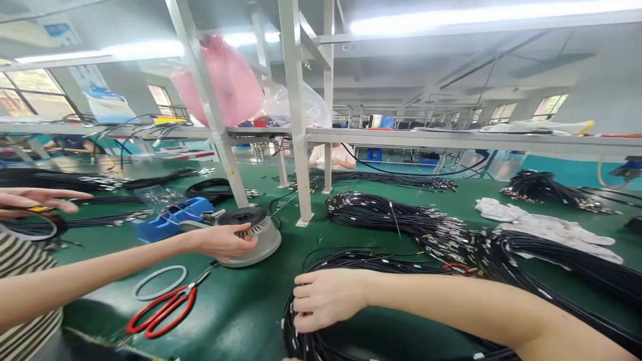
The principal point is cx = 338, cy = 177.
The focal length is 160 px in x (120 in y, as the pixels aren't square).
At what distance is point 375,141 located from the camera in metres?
0.496

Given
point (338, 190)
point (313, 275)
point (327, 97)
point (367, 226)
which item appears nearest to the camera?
point (313, 275)

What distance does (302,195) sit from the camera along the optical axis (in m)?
0.537

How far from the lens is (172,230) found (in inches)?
20.59

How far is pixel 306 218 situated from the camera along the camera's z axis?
582 mm

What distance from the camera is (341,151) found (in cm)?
152.0

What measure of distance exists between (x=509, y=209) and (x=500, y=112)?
10.459 meters

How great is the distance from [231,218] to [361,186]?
0.662 meters

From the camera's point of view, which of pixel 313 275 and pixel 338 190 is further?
pixel 338 190

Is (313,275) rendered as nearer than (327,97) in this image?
Yes

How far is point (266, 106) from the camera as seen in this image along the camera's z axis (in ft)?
2.148

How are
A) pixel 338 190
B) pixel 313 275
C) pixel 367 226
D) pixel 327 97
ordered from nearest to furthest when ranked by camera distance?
pixel 313 275
pixel 367 226
pixel 327 97
pixel 338 190

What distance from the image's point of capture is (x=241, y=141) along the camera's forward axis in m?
0.596

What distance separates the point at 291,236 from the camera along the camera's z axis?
0.514m

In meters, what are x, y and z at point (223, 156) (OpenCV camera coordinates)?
(-0.399, -0.097, 0.545)

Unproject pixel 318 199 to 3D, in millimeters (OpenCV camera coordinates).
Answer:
(-101, 139, 764)

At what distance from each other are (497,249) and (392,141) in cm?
46.6

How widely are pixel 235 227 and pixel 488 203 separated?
100.0 centimetres

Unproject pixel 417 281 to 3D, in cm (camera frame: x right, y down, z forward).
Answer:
(10.6, 18.4, 21.1)

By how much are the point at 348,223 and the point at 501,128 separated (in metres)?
0.577

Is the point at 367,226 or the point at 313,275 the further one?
the point at 367,226

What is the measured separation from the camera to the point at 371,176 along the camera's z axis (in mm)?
1114

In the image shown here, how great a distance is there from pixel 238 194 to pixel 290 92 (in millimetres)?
513
